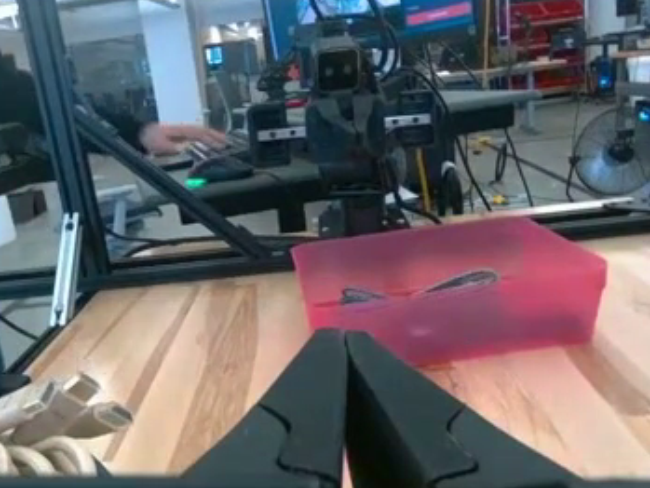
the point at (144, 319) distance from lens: 668 millimetres.
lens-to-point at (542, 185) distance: 4457 millimetres.
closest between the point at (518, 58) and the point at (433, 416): The point at (433, 416).
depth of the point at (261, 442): 65 millimetres.
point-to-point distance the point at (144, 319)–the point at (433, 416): 637 millimetres.
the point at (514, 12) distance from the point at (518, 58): 368 millimetres.
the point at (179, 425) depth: 459 millimetres.
